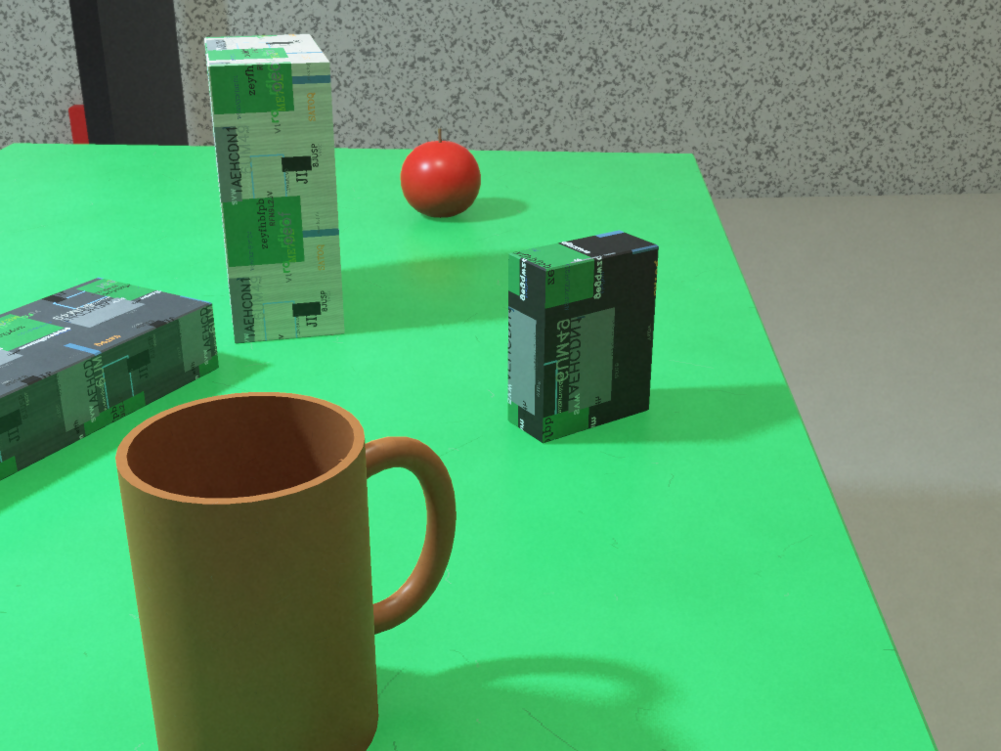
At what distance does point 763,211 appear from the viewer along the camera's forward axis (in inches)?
130.01

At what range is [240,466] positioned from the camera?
372 millimetres

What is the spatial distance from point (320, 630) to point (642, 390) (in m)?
0.285

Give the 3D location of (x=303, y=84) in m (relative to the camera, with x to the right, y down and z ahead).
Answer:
(-0.104, -0.154, 0.618)

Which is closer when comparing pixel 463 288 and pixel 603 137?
pixel 463 288

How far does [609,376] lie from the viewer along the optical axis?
56.3 centimetres

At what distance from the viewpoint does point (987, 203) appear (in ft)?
11.100

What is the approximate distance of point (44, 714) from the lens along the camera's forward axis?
1.243 ft

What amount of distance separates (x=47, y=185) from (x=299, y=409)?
720 mm

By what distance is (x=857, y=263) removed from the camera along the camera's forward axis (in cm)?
288.3

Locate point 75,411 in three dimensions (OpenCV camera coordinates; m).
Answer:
(-0.200, 0.017, 0.550)

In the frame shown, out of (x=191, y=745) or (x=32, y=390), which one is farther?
(x=32, y=390)

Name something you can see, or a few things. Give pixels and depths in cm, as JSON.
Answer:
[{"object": "mug", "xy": [267, 569], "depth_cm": 31.3}]

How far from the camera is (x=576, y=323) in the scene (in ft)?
1.769

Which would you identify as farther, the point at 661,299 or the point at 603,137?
the point at 603,137

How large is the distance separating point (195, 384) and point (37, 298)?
0.603 feet

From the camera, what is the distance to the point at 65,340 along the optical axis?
568 mm

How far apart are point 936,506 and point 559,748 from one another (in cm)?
158.5
